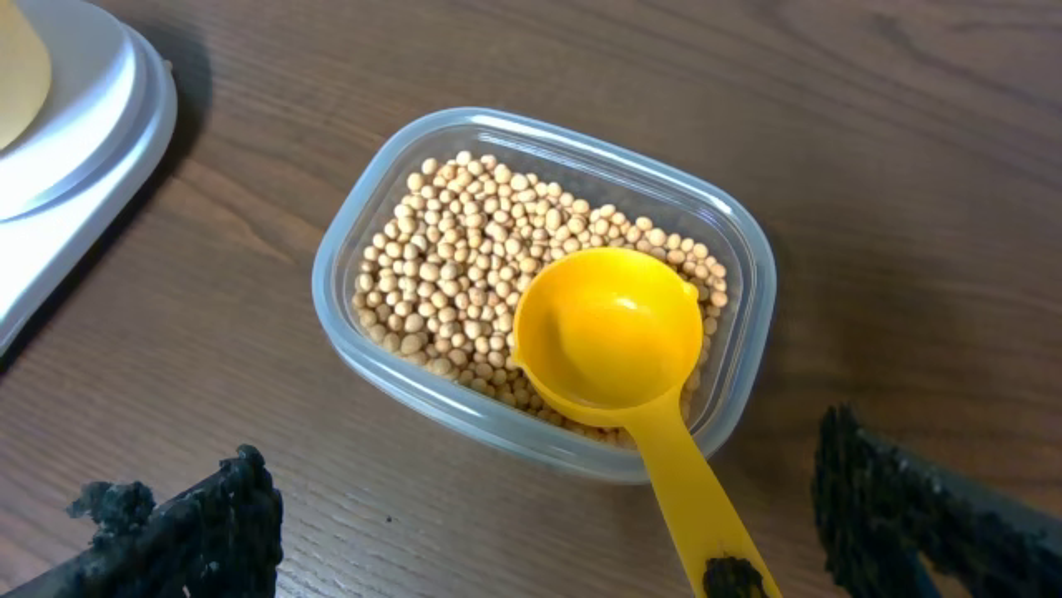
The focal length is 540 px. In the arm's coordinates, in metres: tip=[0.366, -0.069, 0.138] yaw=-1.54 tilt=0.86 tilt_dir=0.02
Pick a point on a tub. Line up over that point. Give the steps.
Tub: pixel (500, 421)
Where the gripper would land: (522, 521)
Offset right in the image ≈ -0.007 m
Offset up in the image ≈ 0.028 m
Image right, in the arm's axes = (cos(yaw), sin(yaw)) = (cos(-1.54), sin(-1.54)) = (0.031, -1.000)
Image up, in the arm's axes = (-sin(yaw), cos(yaw)) = (1.000, 0.031)
Move = offset right * image right + offset up * image up = -0.007 * (0.031, -1.000) + 0.028 * (1.000, 0.031) = (0.028, 0.008) m
Goal = tip + move = (0.366, -0.069) + (0.028, 0.008) = (0.394, -0.061) m
Distance to move = sqrt(0.028^2 + 0.008^2) = 0.029 m
Lined up already (within 0.02 m)? 0.029 >= 0.02, so no
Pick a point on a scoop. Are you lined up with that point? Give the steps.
Scoop: pixel (614, 339)
Where the gripper would land: (522, 521)
Offset right in the image ≈ 0.036 m
Offset up in the image ≈ 0.066 m
Image right, in the arm's axes = (cos(yaw), sin(yaw)) = (cos(-1.54), sin(-1.54)) = (0.031, -1.000)
Image up, in the arm's axes = (-sin(yaw), cos(yaw)) = (1.000, 0.031)
Move = offset right * image right + offset up * image up = 0.036 * (0.031, -1.000) + 0.066 * (1.000, 0.031) = (0.067, -0.034) m
Goal = tip + move = (0.366, -0.069) + (0.067, -0.034) = (0.433, -0.103) m
Distance to move = sqrt(0.067^2 + (-0.034)^2) = 0.075 m
Lined up (within 0.02 m)? 0.075 >= 0.02, so no
